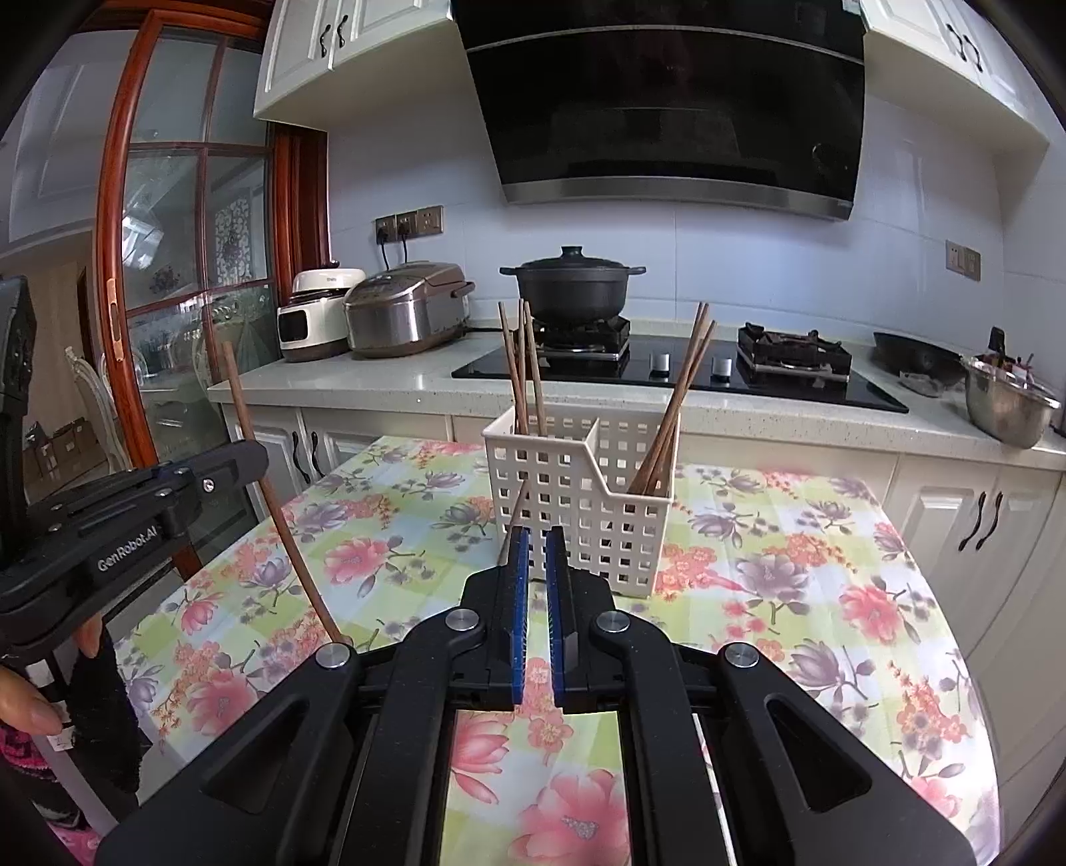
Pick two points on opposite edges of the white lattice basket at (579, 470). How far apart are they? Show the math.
Real size ≈ 14.2 cm
Opposite edges: (492, 488), (669, 507)
Size in the image = √((669 − 492)² + (507 − 488)²) = 178 px
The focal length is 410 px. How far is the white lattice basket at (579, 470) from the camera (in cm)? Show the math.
Distance from the camera = focal length × real size ÷ size in the image = 410 × 14.2 ÷ 178 = 32.7 cm
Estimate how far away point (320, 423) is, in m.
0.78
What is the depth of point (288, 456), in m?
0.85
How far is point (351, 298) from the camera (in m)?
0.87
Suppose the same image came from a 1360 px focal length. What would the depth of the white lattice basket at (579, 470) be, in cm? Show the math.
Distance from the camera = focal length × real size ÷ size in the image = 1360 × 14.2 ÷ 178 = 108.5 cm
